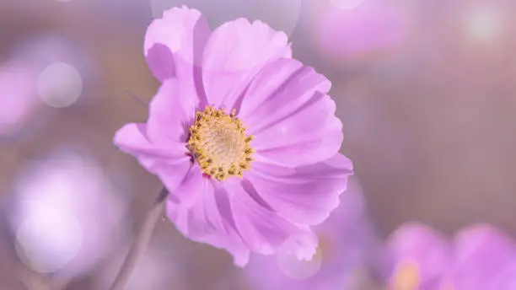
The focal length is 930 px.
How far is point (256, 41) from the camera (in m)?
0.242
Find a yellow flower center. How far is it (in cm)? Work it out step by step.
Pixel: (220, 143)
Edges: (201, 111), (239, 176)
Size in pixels = √((239 − 201)² + (176 − 111)²) = 75 px
True size ≈ 2.0 cm
Distance = focal length × true size ÷ size in pixels = 930 × 2.0 ÷ 75 = 24.8 cm
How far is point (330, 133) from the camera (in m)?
0.244
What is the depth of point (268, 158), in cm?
25.6
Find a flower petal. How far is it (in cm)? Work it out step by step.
Pixel: (292, 115)
Edges: (266, 67), (315, 162)
Size in pixels = √((315 − 266)² + (162 − 67)²) = 107 px
True size ≈ 2.8 cm
Distance = focal length × true size ÷ size in pixels = 930 × 2.8 ÷ 107 = 24.3 cm
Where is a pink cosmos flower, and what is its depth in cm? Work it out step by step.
Pixel: (239, 136)
Edges: (173, 9), (299, 255)
Size in pixels = √((299 − 173)² + (255 − 9)²) = 276 px
True size ≈ 7.2 cm
Distance = focal length × true size ÷ size in pixels = 930 × 7.2 ÷ 276 = 24.3 cm
